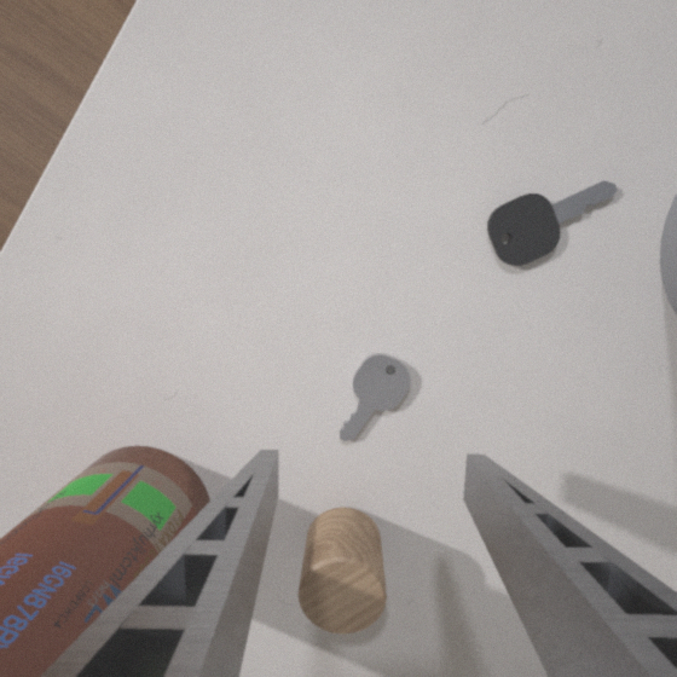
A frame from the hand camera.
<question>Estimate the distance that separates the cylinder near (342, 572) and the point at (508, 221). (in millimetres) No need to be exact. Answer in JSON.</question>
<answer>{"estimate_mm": 138}</answer>
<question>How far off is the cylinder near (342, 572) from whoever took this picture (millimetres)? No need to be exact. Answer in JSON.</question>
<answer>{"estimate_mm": 158}</answer>
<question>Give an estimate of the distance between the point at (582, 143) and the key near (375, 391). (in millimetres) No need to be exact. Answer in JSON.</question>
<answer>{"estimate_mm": 116}</answer>
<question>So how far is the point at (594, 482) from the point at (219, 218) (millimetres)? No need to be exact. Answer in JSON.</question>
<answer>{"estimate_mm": 183}</answer>
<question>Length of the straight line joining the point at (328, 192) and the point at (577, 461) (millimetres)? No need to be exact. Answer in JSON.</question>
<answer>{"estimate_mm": 146}</answer>
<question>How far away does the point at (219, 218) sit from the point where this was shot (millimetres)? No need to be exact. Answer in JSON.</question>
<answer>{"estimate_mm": 168}</answer>
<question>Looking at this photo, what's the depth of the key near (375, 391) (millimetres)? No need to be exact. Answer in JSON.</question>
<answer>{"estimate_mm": 175}</answer>
